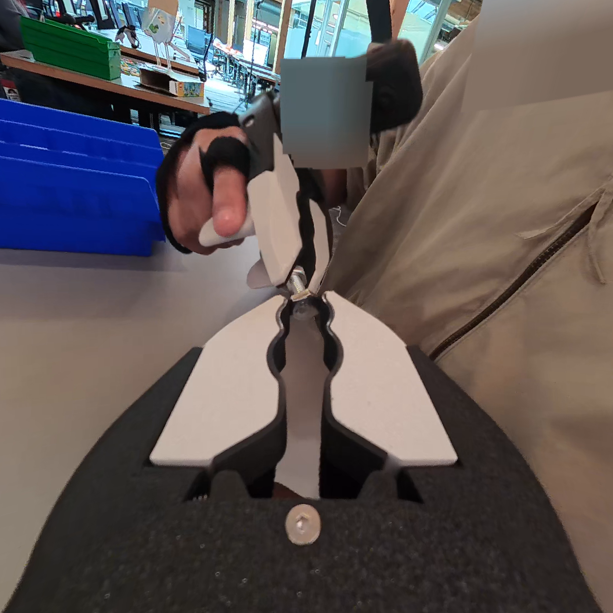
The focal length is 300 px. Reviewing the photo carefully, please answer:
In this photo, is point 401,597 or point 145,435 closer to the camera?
point 401,597

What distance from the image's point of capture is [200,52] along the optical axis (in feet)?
16.975

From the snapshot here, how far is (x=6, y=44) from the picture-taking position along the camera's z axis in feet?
4.592

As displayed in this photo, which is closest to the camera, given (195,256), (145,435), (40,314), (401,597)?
(401,597)

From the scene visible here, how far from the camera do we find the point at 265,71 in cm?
496.5

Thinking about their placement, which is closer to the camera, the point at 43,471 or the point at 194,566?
the point at 194,566

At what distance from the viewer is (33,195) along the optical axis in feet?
0.973

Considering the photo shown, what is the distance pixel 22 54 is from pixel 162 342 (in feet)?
5.895

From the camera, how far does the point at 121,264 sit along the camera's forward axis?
0.353 m

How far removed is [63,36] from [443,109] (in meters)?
1.636

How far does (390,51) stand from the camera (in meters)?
0.177

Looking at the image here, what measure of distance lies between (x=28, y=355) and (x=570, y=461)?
0.394 meters

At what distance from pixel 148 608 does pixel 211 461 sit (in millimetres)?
24

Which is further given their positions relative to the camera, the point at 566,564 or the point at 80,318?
the point at 80,318

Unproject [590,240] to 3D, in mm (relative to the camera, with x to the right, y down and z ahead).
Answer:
(182, -41, 192)

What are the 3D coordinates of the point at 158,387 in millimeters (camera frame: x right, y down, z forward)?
(-40, 22, 79)

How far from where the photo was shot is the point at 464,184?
0.912ft

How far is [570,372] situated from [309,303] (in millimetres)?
188

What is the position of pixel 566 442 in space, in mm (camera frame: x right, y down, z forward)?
(164, 87, 183)

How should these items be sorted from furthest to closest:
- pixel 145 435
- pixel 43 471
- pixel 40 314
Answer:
1. pixel 40 314
2. pixel 43 471
3. pixel 145 435

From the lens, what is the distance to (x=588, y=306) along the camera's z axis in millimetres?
193

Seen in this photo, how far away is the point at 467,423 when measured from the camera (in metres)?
0.069

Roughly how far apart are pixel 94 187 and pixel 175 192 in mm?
169
